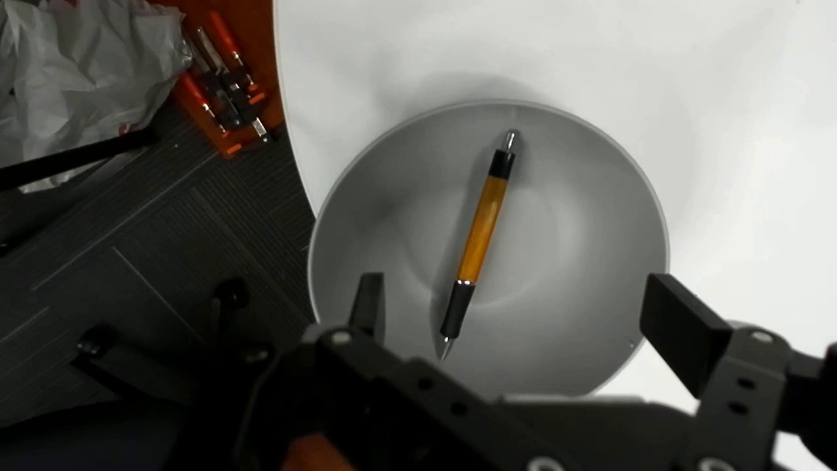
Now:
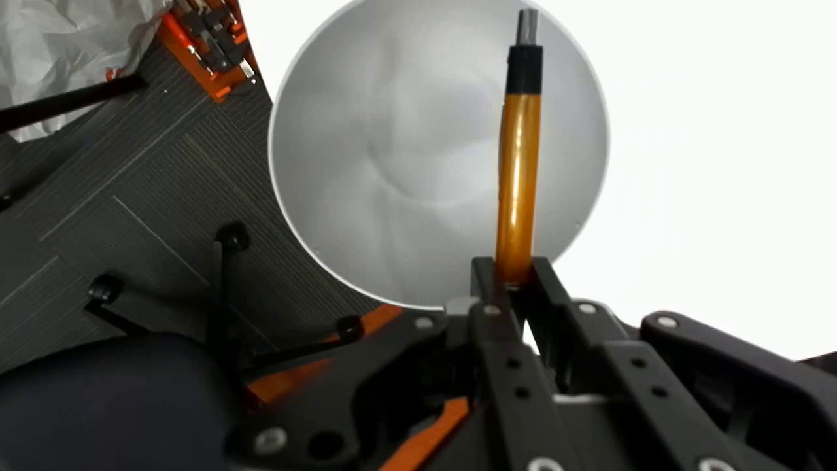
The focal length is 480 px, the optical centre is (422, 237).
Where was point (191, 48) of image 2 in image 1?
[205, 106]
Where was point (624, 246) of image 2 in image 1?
hidden
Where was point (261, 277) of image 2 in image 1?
[258, 334]
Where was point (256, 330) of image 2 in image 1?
hidden
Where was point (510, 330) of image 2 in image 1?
on the gripper
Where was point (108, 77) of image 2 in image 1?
[121, 132]
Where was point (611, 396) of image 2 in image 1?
on the gripper
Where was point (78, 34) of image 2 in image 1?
[97, 92]
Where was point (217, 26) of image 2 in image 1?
[233, 86]
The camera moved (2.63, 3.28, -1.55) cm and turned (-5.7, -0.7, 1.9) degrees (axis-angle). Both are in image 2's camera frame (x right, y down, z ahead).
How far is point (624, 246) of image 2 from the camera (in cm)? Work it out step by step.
Same point in image 1: hidden, so can't triangulate
Depth by eye: about 32.9 cm
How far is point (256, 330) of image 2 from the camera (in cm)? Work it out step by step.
Same point in image 1: hidden, so can't triangulate
Depth by eye: about 127.8 cm
